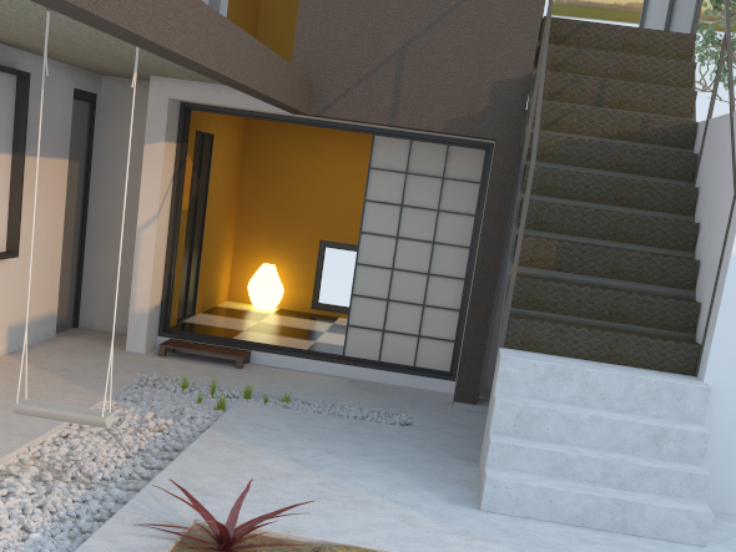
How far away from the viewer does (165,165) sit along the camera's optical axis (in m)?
8.97

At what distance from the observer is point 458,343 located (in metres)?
9.15

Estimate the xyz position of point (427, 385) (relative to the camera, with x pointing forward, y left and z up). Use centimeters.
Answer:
(919, -50, -92)

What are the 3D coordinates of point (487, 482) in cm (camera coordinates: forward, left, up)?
(560, -61, -106)

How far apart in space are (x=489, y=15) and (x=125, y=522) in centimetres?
502

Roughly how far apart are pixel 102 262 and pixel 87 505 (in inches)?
197

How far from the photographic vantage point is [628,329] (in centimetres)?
664

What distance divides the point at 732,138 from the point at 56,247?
17.3ft

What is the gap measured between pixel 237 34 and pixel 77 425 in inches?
97.6

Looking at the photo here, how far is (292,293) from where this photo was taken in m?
12.1

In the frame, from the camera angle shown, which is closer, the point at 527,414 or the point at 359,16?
the point at 527,414

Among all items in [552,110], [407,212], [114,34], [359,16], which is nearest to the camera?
[114,34]

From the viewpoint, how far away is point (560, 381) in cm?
613

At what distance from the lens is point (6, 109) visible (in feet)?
25.5

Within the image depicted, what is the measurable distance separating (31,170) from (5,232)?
0.64 m

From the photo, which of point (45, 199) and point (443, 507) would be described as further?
point (45, 199)

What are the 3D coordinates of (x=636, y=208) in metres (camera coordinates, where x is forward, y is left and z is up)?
(7.34, -1.74, 0.42)

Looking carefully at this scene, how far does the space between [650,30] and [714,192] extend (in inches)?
78.9

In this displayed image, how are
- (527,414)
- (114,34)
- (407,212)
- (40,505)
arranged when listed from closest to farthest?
(114,34)
(40,505)
(527,414)
(407,212)

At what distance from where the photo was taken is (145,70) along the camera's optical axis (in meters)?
8.31

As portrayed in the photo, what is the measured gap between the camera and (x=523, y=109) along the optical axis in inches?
327

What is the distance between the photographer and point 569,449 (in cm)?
585
